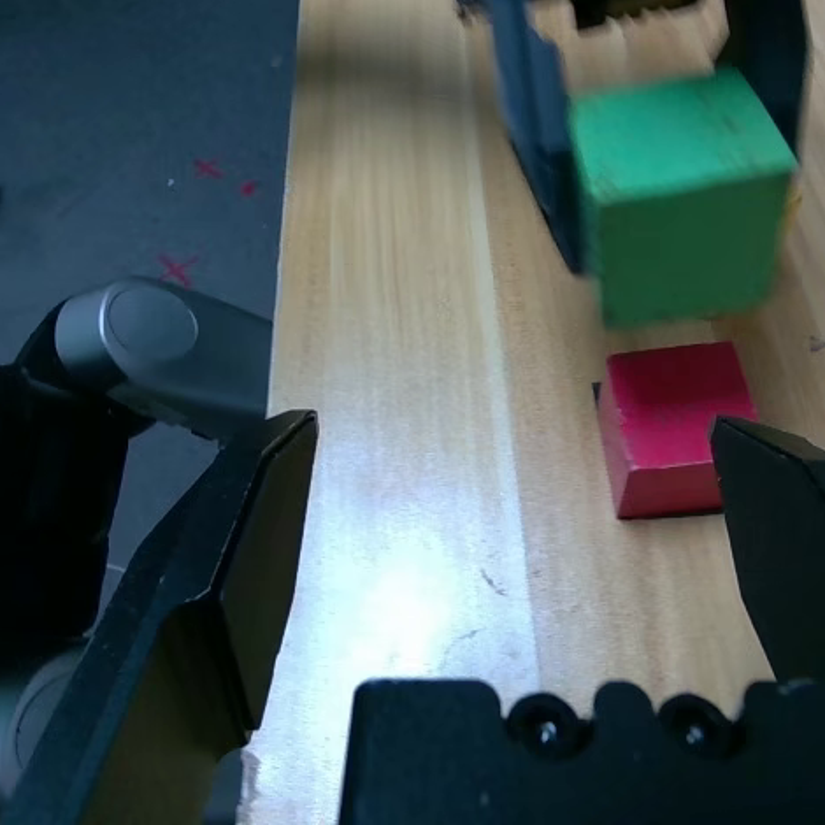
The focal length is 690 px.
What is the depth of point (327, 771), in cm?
20.0
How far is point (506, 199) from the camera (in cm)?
30.6
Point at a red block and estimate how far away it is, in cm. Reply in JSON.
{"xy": [662, 399], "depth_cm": 20.8}
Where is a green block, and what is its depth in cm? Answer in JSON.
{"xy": [685, 162], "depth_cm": 14.6}
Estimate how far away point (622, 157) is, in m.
0.150
